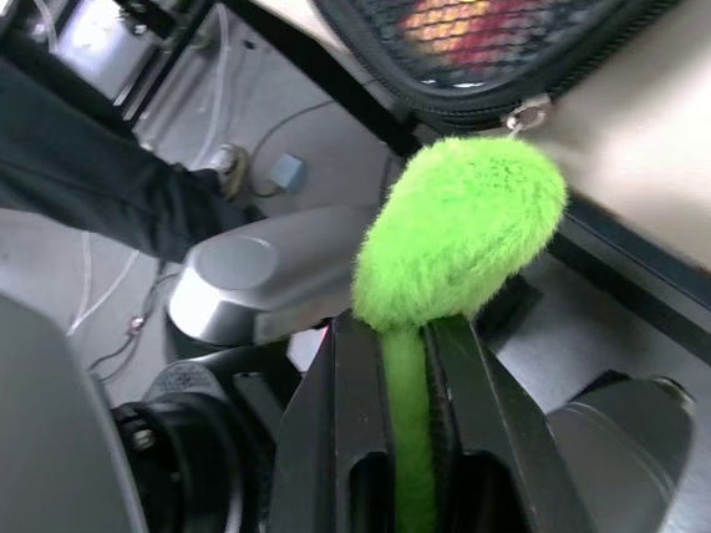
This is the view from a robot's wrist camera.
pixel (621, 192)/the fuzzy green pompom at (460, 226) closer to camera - the fuzzy green pompom at (460, 226)
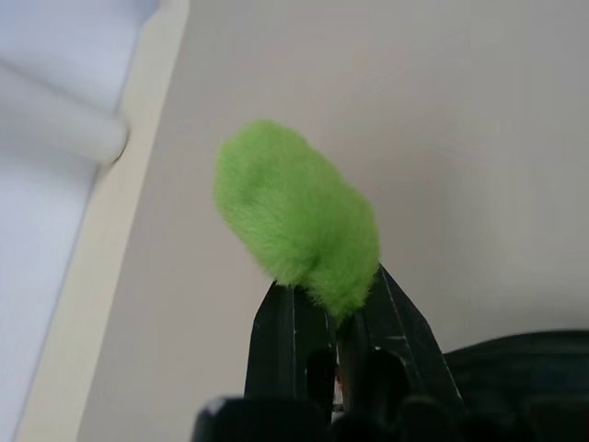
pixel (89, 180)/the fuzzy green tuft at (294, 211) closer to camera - the fuzzy green tuft at (294, 211)
